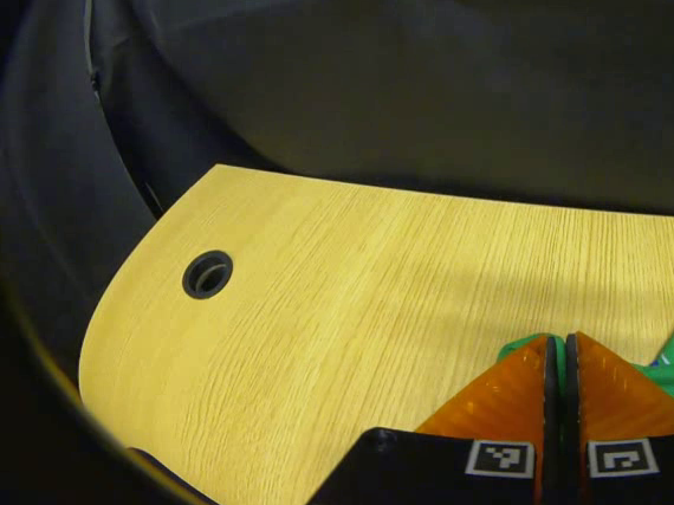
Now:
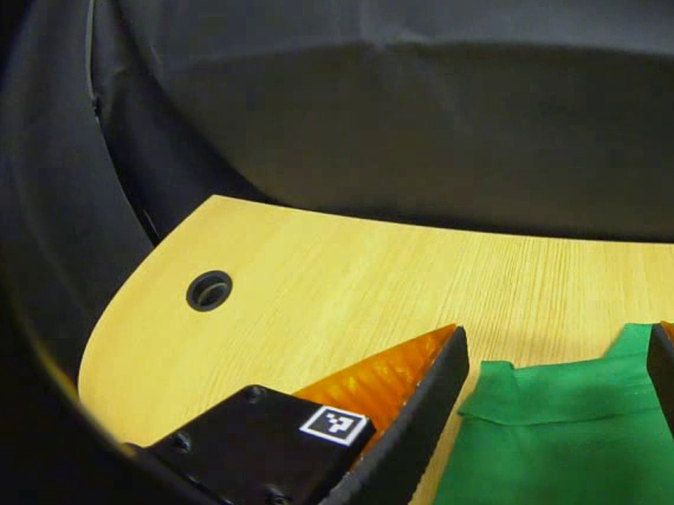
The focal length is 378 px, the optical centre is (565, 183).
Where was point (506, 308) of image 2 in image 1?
[548, 290]
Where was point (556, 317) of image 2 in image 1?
[603, 306]
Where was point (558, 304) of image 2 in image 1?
[605, 293]
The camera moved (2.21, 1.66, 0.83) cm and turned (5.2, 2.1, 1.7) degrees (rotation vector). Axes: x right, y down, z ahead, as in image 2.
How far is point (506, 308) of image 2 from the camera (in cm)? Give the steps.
Same point in image 1: (548, 290)
Lens distortion: too large to triangulate
Depth ≈ 19.7 cm
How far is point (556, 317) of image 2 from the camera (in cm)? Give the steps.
Same point in image 1: (603, 306)
Lens distortion: too large to triangulate
Depth ≈ 19.3 cm
